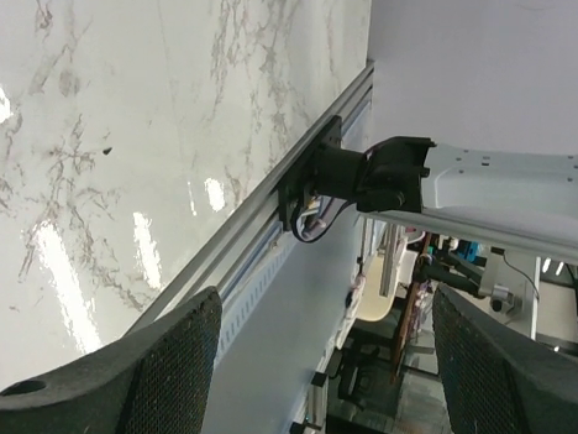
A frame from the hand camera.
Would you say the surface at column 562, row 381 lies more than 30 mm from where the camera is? Yes
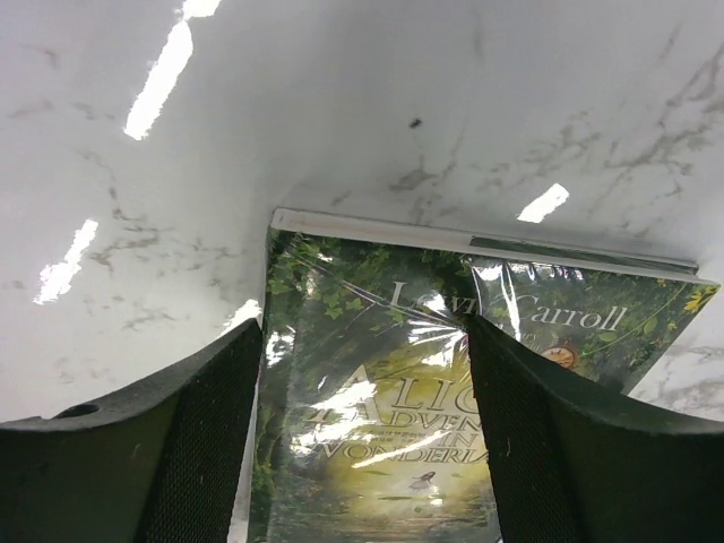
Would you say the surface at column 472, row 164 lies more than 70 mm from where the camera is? Yes
